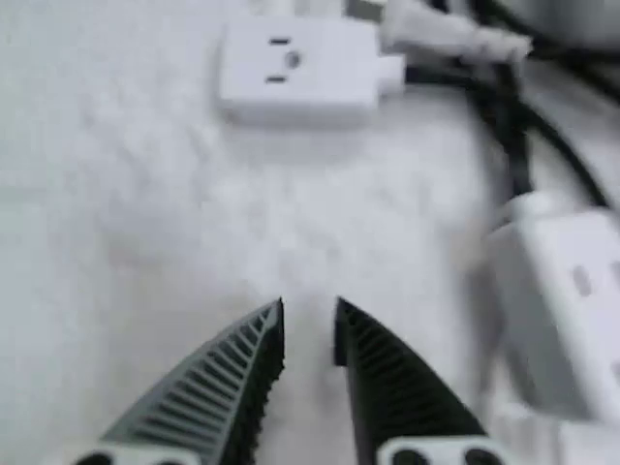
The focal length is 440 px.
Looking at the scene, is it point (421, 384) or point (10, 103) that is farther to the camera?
point (10, 103)

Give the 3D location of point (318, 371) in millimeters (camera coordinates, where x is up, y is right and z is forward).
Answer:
(-45, 2, 142)

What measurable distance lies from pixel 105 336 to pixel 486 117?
0.170m

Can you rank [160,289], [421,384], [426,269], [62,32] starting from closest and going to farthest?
1. [421,384]
2. [426,269]
3. [160,289]
4. [62,32]

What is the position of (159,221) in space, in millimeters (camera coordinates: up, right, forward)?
(4, -59, 170)

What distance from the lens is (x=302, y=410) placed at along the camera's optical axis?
0.146 meters

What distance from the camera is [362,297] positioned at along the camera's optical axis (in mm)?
134

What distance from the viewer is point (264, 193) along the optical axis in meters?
0.149

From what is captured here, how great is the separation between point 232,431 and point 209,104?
0.378 ft

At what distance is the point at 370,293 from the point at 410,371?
0.122 feet

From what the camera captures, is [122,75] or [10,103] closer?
[122,75]

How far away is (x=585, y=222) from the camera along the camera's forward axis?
10.7 centimetres

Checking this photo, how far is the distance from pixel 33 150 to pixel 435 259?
18.7 centimetres

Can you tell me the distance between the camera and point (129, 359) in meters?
0.182

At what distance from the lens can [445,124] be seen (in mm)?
123

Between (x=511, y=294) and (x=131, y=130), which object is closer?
(x=511, y=294)

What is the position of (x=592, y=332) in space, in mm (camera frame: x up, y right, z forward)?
(-24, 67, 104)

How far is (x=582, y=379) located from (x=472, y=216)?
4.7 centimetres

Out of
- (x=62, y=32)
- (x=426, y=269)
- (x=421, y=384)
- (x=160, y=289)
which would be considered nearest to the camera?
(x=421, y=384)

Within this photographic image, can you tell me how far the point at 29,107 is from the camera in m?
0.203

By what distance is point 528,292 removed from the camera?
0.111 meters

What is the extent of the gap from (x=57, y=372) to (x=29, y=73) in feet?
0.458

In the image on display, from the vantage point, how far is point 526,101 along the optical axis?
4.52 inches
